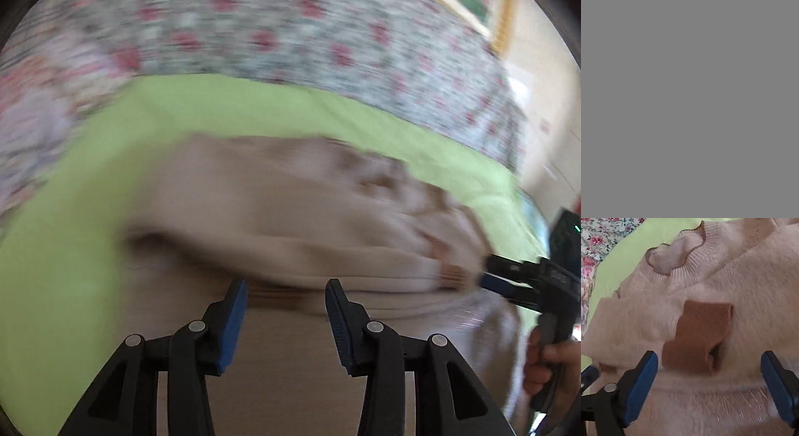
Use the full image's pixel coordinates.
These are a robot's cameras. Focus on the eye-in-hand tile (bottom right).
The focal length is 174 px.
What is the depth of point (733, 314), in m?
0.179
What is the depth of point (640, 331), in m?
0.254
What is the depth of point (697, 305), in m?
0.201
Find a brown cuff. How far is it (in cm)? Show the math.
Position in the image: (699, 335)
Edges: (685, 372), (708, 302)
Apparent size = sqrt((708 - 685)^2 + (372 - 302)^2) = 74 px
Actual size ≈ 8.0 cm
Distance from the camera = focal length * actual size / apparent size = 174 * 8.0 / 74 = 18.8 cm
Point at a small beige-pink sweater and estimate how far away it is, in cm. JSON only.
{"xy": [781, 290], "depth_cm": 15.3}
